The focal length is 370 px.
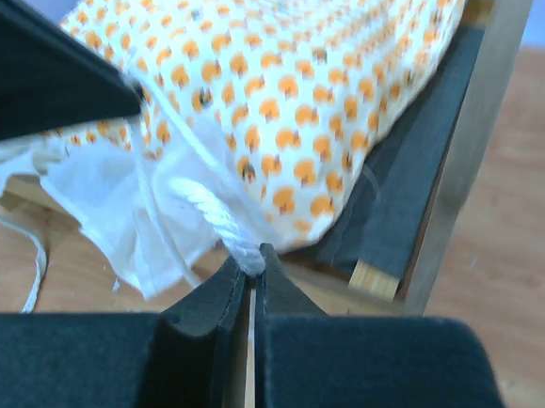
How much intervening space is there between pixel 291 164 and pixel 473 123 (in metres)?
0.135

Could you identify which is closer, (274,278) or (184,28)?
(274,278)

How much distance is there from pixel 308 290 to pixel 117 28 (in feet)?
0.947

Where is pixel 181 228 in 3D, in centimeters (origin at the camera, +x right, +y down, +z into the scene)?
(-6.3, 1.7, 25.1)

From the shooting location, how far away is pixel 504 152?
15.13 inches

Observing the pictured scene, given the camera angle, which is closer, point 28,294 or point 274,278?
point 274,278

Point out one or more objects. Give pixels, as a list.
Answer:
- white tie string [216, 216]

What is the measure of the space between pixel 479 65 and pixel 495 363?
0.865 feet

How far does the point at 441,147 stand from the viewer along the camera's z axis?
30.3 cm

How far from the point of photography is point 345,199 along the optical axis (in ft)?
0.817

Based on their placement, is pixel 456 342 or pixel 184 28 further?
pixel 184 28

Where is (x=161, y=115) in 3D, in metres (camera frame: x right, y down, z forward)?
(-0.086, -0.069, 0.282)

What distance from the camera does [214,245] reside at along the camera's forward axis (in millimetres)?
263

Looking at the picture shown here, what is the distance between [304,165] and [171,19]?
17.9 cm

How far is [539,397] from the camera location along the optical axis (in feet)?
0.857

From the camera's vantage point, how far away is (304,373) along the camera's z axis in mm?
30

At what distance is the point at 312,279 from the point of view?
9.29 inches

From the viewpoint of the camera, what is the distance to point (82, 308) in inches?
14.31
